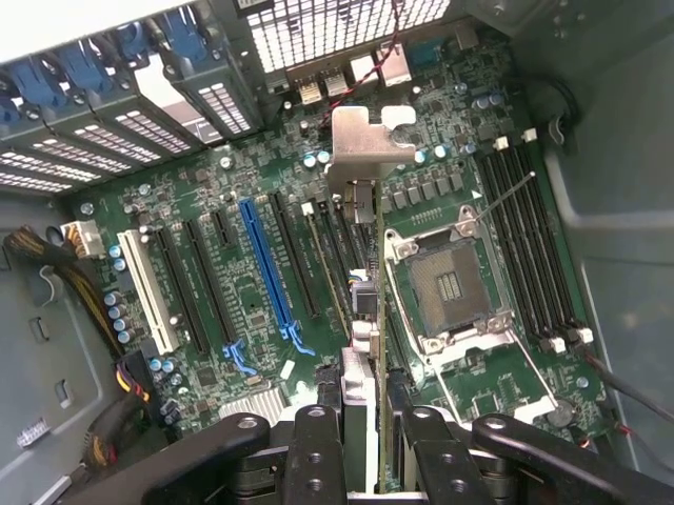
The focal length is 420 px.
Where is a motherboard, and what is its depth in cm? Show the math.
Position in the image: (230, 268)
Opposite edges: (142, 350), (558, 223)
Apparent size = √((558 − 142)² + (350 − 223)²) = 435 px
Physical size ≈ 30.6 cm
Depth = focal length × physical size / apparent size = 420 × 30.6 / 435 = 29.5 cm
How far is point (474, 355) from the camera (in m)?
0.30
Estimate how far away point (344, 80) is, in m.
0.27
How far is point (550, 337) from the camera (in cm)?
28.7
